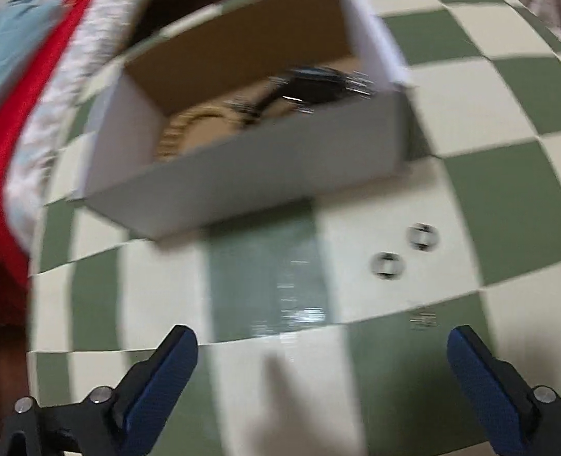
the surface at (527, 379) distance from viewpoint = 106 millimetres
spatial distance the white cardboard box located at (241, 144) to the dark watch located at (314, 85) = 79 millimetres
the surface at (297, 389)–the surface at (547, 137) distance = 212 millimetres
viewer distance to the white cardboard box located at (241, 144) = 128 millimetres
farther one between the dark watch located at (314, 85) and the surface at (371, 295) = the dark watch located at (314, 85)
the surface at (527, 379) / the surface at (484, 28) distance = 261 millimetres
